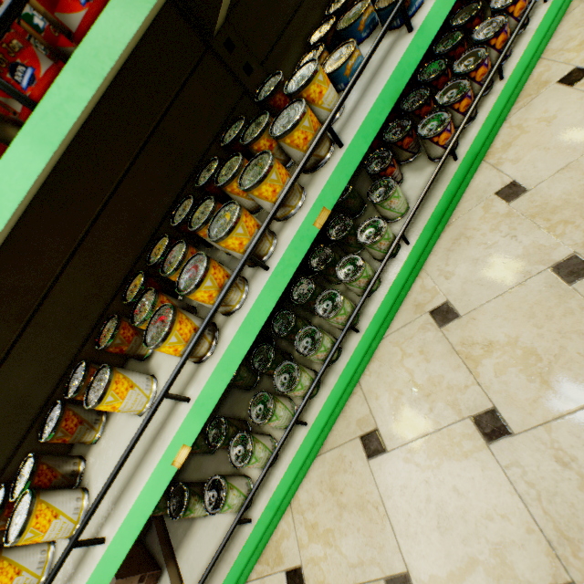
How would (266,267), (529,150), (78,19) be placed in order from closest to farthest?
1. (78,19)
2. (266,267)
3. (529,150)

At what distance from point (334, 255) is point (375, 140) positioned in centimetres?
72

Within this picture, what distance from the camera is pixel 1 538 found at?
1188 mm

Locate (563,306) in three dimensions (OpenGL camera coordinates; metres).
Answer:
(0.94, -0.05, -1.01)

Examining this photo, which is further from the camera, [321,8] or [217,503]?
[321,8]

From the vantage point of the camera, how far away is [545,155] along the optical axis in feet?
4.15

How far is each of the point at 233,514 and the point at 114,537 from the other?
62 cm

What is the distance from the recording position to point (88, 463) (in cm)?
112

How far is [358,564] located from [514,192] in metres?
1.62

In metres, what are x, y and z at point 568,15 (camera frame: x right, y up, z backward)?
(1.41, 1.40, -1.49)

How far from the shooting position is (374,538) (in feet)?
3.51

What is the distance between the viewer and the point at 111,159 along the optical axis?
1049 mm

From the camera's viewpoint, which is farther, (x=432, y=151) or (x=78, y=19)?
(x=432, y=151)

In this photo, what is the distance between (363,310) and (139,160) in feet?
3.61

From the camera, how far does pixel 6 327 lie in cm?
101

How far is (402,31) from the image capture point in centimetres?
100

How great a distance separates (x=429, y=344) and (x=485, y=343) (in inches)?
8.0

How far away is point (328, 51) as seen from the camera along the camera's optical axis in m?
1.28

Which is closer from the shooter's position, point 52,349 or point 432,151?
point 52,349

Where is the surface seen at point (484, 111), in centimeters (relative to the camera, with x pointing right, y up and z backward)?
(91, 85, -138)

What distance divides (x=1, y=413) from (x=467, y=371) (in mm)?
1744

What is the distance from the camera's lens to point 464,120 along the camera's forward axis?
131cm

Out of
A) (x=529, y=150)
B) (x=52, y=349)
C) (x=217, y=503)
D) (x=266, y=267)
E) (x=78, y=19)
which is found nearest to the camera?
(x=78, y=19)
